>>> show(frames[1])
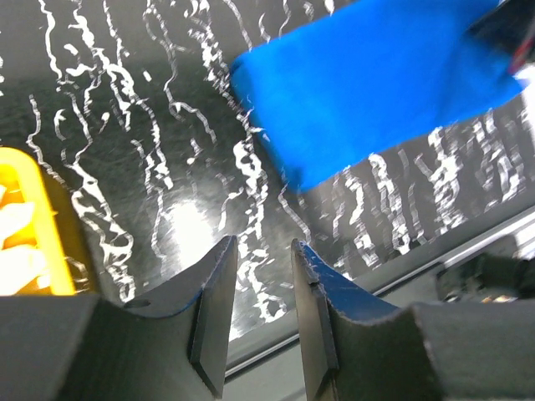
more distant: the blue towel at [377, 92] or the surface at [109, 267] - the blue towel at [377, 92]
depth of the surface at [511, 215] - 56.0 cm
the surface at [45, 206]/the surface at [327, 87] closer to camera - the surface at [45, 206]
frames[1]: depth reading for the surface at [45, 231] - 23.5 cm
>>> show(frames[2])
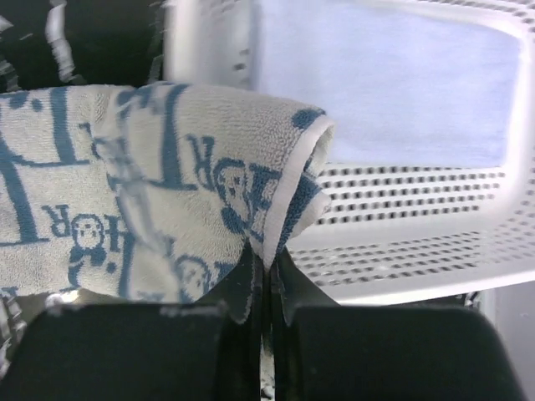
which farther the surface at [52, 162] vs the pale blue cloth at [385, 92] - the pale blue cloth at [385, 92]
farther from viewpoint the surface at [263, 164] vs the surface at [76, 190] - the surface at [76, 190]
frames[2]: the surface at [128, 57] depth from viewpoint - 23.8 cm
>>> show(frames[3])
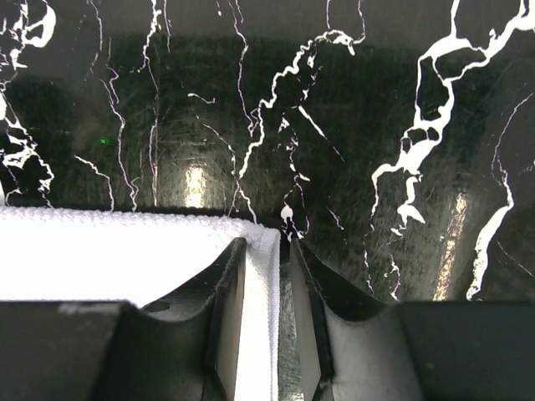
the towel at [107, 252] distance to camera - 16.8 cm
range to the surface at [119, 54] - 15.3 cm
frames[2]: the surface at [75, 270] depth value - 21.4 cm
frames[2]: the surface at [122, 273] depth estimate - 20.5 cm
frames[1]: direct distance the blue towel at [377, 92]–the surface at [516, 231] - 40.3 cm
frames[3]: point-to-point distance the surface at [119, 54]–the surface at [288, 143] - 9.0 cm
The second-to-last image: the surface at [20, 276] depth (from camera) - 21.3 cm
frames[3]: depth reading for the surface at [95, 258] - 17.0 cm
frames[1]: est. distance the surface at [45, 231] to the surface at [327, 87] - 30.7 cm
